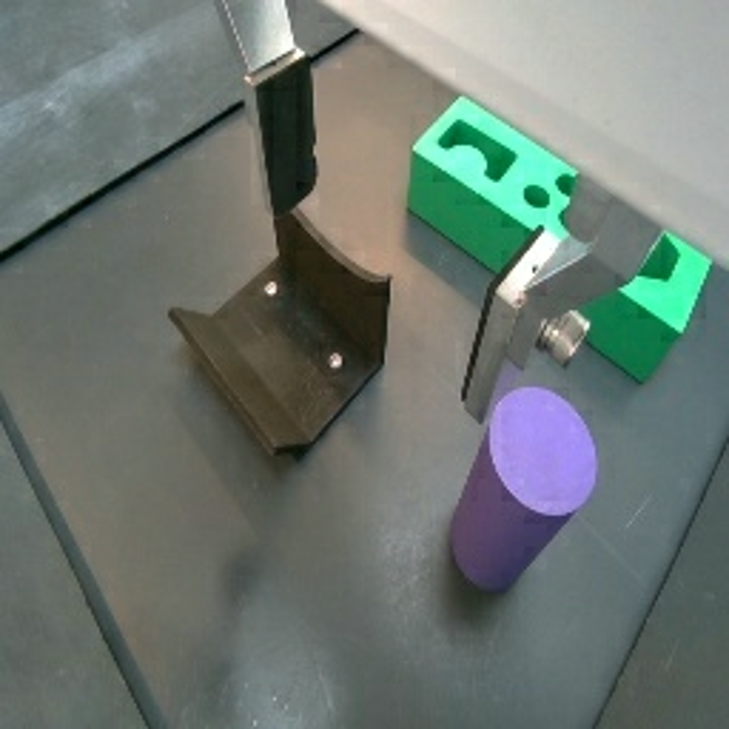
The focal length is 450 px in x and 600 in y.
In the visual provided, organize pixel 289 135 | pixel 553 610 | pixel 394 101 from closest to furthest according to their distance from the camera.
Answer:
1. pixel 289 135
2. pixel 553 610
3. pixel 394 101

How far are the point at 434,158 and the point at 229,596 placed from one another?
11.66 inches

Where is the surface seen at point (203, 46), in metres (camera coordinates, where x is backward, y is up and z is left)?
(-0.463, 0.250, 0.161)

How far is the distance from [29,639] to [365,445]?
0.207 m

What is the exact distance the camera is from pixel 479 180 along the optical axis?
36.3 cm

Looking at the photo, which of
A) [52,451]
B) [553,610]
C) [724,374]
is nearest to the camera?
[553,610]

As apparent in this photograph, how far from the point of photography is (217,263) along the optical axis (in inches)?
15.28

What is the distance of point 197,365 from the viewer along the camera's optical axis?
0.343 m

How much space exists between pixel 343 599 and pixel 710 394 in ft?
0.983

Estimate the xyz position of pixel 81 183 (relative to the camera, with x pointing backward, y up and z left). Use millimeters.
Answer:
(-413, 127, 258)

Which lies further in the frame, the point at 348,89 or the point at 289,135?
the point at 348,89

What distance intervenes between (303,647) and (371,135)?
37.3 centimetres

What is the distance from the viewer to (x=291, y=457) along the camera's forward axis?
1.021 feet

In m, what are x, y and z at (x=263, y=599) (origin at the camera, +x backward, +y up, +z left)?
(-0.271, -0.108, 0.057)

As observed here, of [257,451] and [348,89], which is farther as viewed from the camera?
[348,89]

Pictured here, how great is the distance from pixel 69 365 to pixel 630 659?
409 mm

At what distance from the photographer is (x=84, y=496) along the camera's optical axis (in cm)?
29.7

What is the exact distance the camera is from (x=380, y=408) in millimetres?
329

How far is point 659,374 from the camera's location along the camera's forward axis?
1.126ft

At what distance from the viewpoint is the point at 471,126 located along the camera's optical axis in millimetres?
396

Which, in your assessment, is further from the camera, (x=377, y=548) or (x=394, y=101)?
(x=394, y=101)

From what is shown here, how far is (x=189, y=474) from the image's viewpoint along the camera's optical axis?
0.305 meters
